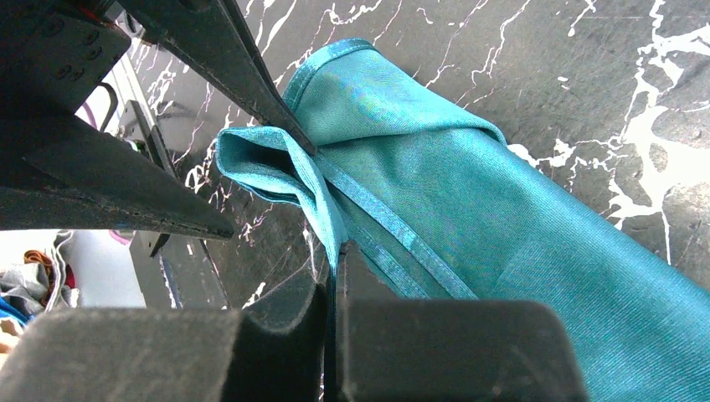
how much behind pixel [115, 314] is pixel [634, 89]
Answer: 9.1 centimetres
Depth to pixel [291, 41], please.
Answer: 24.7 centimetres
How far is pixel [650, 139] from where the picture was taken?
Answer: 11.9 centimetres
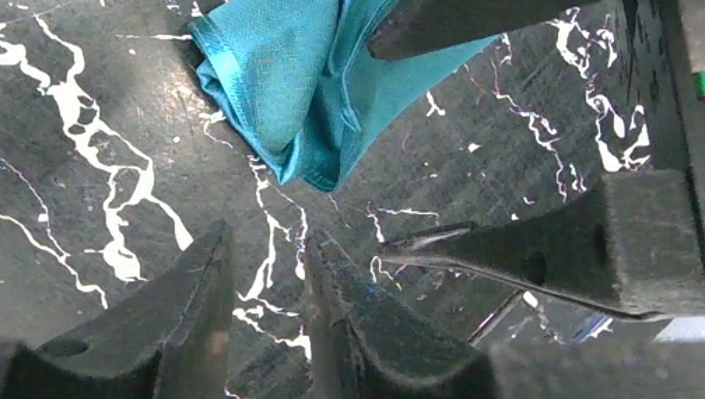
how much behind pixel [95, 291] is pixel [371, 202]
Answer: 5.0 centimetres
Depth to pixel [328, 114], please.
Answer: 23.8 centimetres
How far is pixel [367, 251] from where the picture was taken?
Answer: 30.8 centimetres
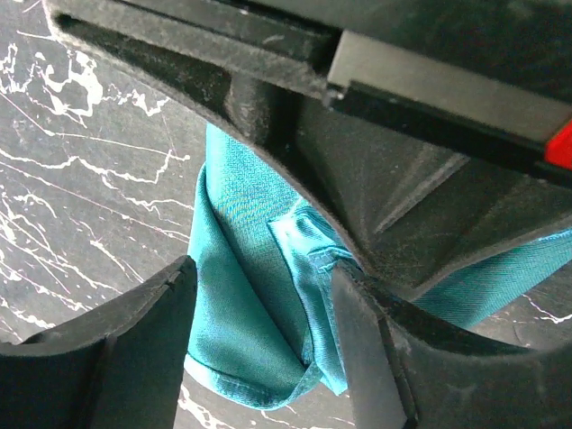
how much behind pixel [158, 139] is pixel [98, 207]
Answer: 3.6 centimetres
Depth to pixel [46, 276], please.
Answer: 26.2 centimetres
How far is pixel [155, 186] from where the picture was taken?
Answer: 18.4 centimetres
